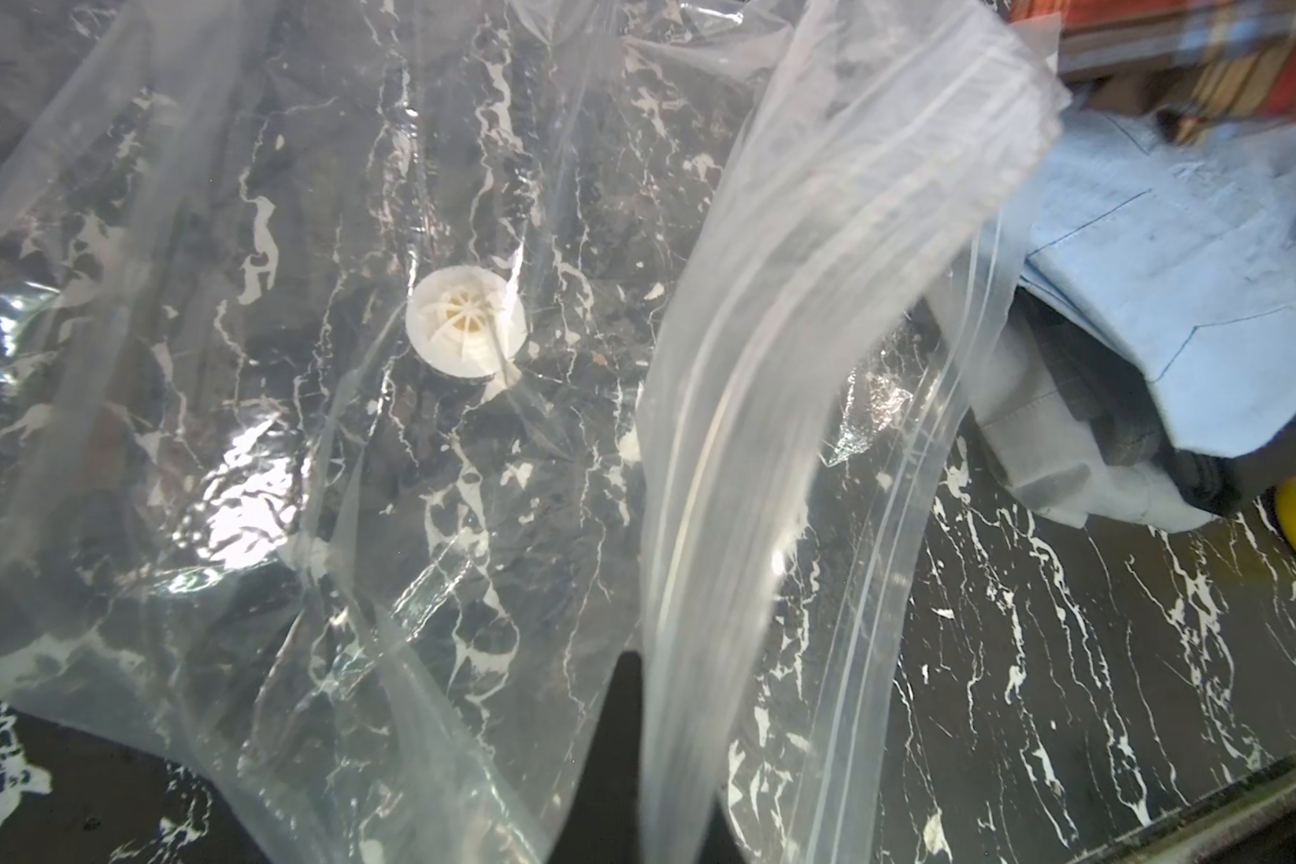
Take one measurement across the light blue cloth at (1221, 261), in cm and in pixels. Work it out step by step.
Real span ≈ 16.3 cm
Opposite edges: (1206, 453), (1231, 139)
Apparent span = sqrt((1231 - 1206)^2 + (453 - 139)^2) = 315 px
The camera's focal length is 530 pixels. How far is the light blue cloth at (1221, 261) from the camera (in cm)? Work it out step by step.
Depth = focal length * real span / apparent span = 530 * 16.3 / 315 = 27.4 cm
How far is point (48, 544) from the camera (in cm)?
17.8
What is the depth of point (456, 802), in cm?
19.0
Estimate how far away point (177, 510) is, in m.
0.193
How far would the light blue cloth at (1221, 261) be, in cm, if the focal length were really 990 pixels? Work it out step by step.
Depth = focal length * real span / apparent span = 990 * 16.3 / 315 = 51.2 cm
